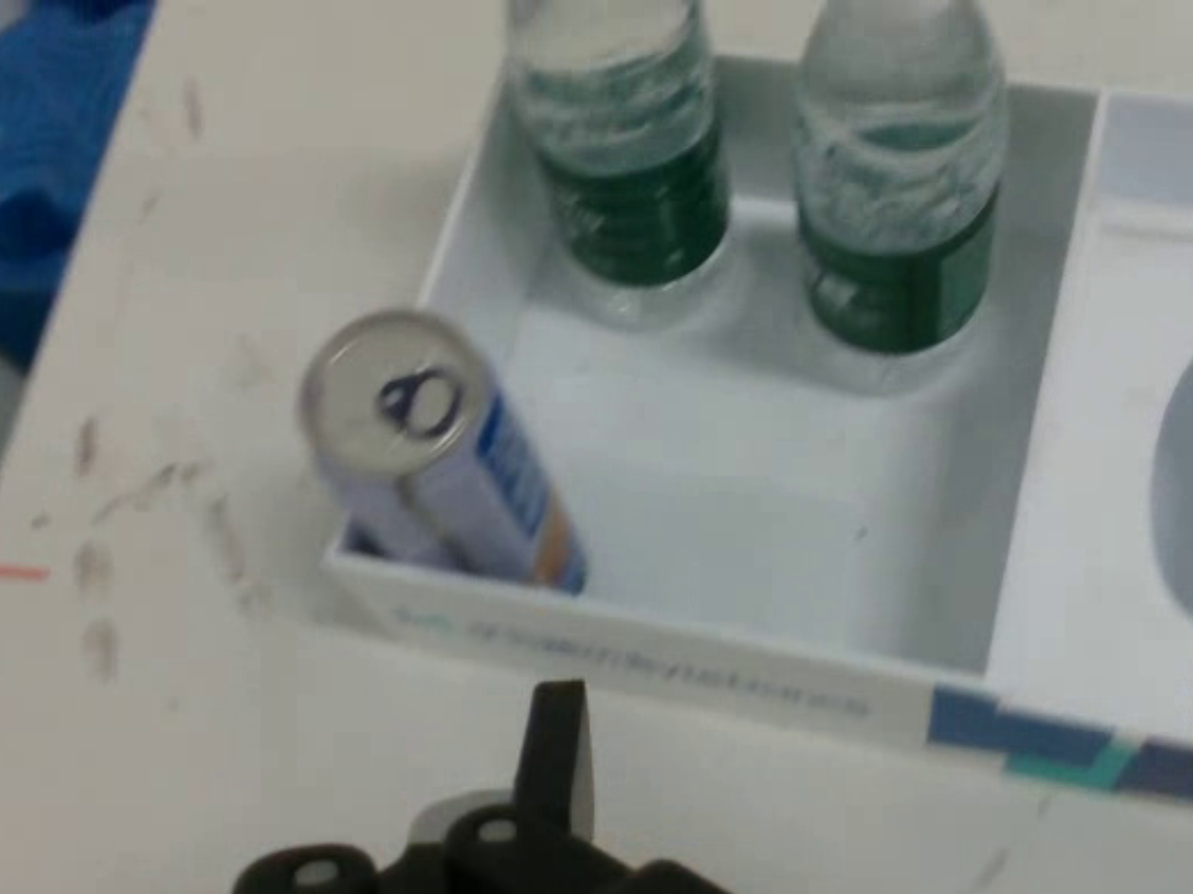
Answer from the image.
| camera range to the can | 35 cm |
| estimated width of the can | 5 cm |
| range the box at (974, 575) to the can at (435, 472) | 19 cm |
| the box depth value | 45 cm |
